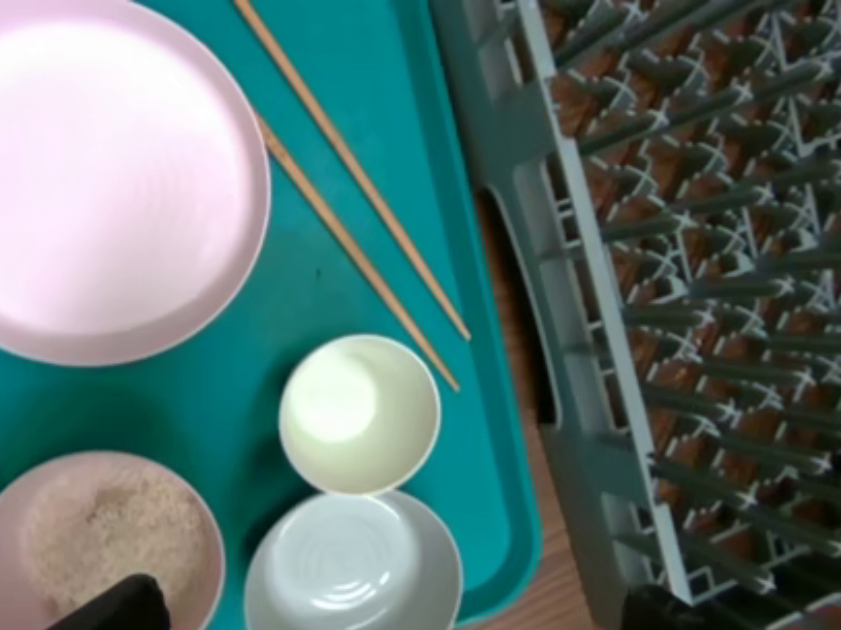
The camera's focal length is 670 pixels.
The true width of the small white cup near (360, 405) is 3.0 in.
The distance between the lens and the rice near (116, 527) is 14.2 in.
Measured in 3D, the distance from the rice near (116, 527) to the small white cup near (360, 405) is 6.1 in.
